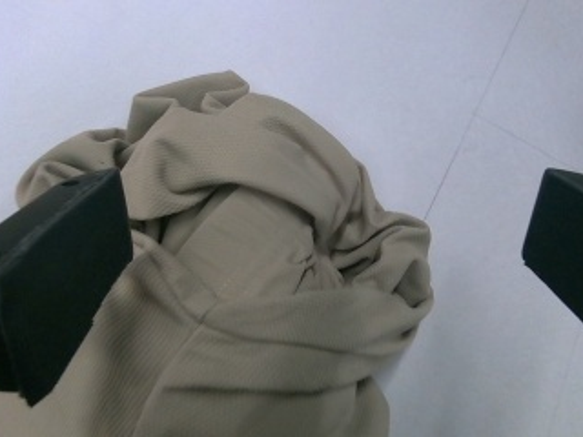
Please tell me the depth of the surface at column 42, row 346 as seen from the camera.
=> 6 cm
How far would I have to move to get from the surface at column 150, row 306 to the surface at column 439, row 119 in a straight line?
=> 19 cm
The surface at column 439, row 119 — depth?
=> 22 cm
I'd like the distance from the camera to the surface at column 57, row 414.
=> 12 cm
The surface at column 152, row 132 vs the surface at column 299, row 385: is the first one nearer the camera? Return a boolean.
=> false
